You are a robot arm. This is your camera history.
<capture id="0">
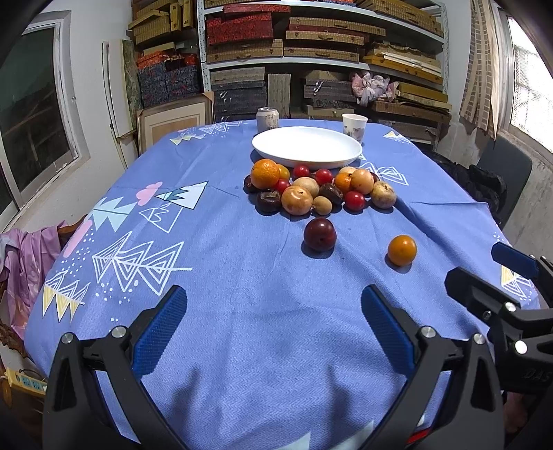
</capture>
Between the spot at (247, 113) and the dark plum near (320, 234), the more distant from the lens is the spot at (247, 113).
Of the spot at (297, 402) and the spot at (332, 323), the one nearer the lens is the spot at (297, 402).
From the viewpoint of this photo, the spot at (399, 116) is 120.8 cm away.
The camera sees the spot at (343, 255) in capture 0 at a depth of 25.0 cm.
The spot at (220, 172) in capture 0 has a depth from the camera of 42.3 cm.
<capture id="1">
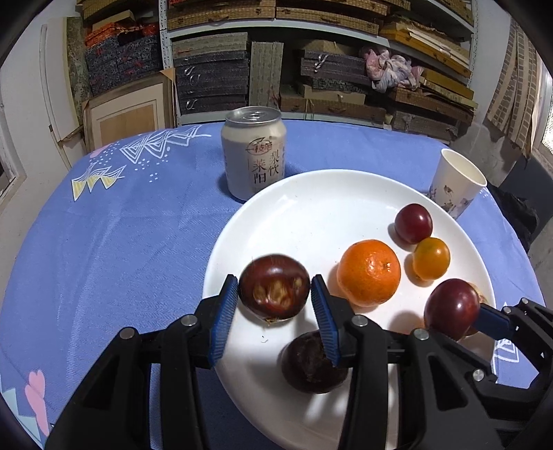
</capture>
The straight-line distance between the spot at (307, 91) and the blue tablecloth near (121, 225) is 107.6 cm.
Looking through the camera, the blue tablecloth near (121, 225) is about 19.7 cm away.
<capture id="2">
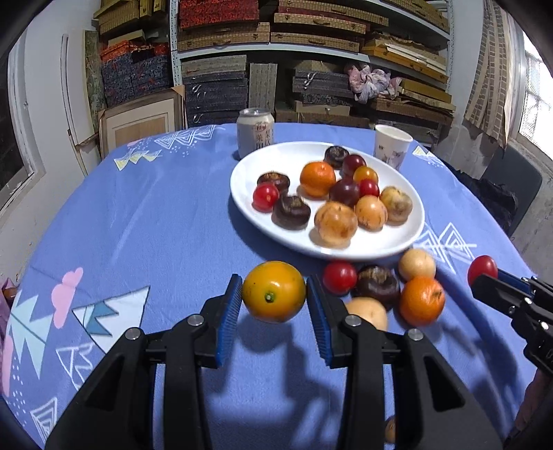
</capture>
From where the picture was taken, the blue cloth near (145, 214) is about 25.5 cm away.
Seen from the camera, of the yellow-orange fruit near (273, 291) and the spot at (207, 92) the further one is the spot at (207, 92).
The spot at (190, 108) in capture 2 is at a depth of 109.6 cm.
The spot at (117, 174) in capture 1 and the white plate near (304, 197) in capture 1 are 28.4 cm apart.
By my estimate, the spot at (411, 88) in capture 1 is 77.6 cm from the camera.
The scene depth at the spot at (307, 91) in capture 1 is 92.9 cm.
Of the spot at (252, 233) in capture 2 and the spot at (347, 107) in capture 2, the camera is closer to the spot at (252, 233) in capture 2.
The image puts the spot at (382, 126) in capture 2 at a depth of 32.4 cm.
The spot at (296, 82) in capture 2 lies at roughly 103.5 cm from the camera.
